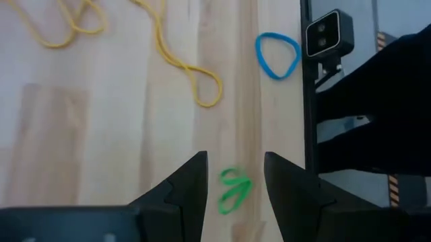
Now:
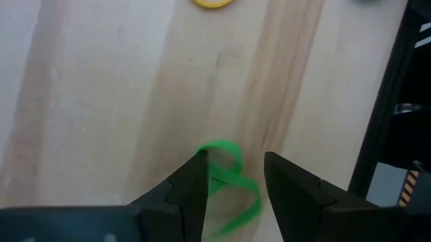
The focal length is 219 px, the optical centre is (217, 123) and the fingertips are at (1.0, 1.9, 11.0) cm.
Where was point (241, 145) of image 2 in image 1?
[239, 165]
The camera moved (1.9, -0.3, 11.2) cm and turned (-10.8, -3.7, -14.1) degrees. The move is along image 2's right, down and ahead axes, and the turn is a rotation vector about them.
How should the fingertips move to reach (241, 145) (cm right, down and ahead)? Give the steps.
Same point in image 1: (239, 165)
Lens distortion: small, but the point shifts too little to triangulate reliably
Estimated depth ~ 11.6 cm
Right of the camera = (x - centre x) * depth / focal length = (241 - 217) * 11.6 / 219 = 1.3 cm
Down from the camera = (y - centre y) * depth / focal length = (145 - 123) * 11.6 / 219 = 1.2 cm
Offset = (right, down, depth) - fingertips = (1.3, 1.2, 11.6) - (1.0, 1.9, 11.0) = (0.3, -0.7, 0.6) cm
Between the fingers? maybe
